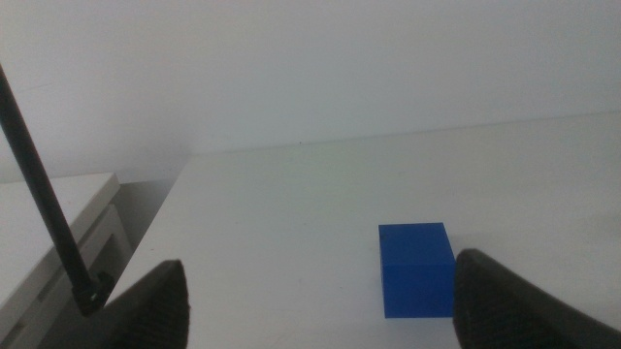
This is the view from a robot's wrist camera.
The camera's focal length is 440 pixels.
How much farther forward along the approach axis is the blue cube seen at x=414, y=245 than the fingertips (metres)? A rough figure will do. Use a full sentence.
The remaining forward travel before the fingers are even with the blue cube seen at x=414, y=245 is 0.18 metres.
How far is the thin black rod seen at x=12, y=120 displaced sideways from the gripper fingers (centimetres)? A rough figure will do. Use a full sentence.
Seen from the wrist camera, the thin black rod seen at x=12, y=120 is offset from the fingertips by 26 centimetres to the left.
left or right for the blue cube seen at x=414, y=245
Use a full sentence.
For alignment with the blue cube seen at x=414, y=245, the direction of travel is right.
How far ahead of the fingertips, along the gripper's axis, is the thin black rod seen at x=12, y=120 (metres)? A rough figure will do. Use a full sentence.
To be level with the thin black rod seen at x=12, y=120, the gripper must still advance 0.27 metres.
